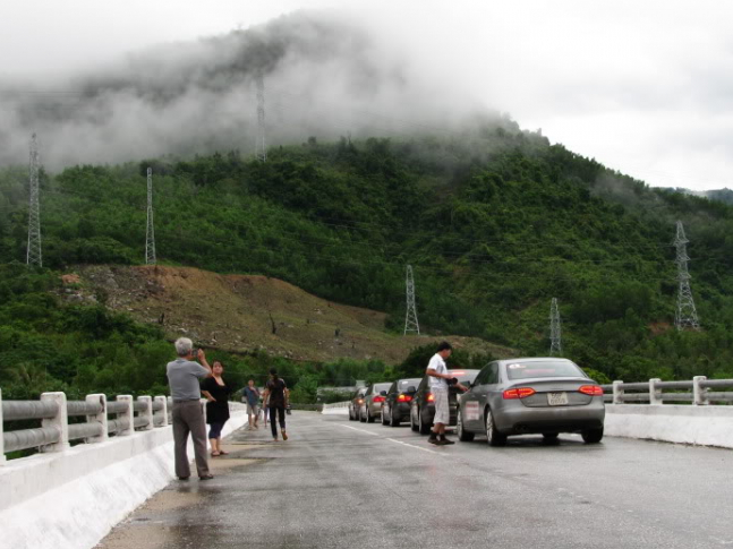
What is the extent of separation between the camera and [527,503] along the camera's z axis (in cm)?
933

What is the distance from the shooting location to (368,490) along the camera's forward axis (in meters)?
11.1

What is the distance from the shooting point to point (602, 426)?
18017mm

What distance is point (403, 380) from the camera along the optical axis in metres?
32.4

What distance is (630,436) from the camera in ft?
68.0

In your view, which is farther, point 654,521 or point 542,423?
point 542,423

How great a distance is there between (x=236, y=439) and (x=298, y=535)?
2013 cm

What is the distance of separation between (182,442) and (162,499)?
2.05 meters

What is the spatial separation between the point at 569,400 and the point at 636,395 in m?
5.50

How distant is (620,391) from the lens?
77.1ft

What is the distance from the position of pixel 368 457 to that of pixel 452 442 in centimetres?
405

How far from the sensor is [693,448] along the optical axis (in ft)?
54.3

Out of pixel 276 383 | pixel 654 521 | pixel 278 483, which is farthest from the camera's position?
pixel 276 383

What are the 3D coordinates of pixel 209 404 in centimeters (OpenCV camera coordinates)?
(-286, 237, 1913)

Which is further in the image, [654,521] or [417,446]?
[417,446]

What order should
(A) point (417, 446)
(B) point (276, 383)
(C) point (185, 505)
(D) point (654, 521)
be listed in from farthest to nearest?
1. (B) point (276, 383)
2. (A) point (417, 446)
3. (C) point (185, 505)
4. (D) point (654, 521)

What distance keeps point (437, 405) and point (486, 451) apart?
201 centimetres

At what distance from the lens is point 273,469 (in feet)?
50.1

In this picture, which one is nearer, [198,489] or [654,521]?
[654,521]

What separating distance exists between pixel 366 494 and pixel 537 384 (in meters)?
7.62

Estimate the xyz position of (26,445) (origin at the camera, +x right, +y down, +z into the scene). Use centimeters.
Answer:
(-253, 127, 784)

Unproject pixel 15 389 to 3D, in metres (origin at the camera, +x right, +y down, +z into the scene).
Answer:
(-25.02, 8.24, 74.98)

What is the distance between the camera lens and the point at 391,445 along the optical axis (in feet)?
66.5
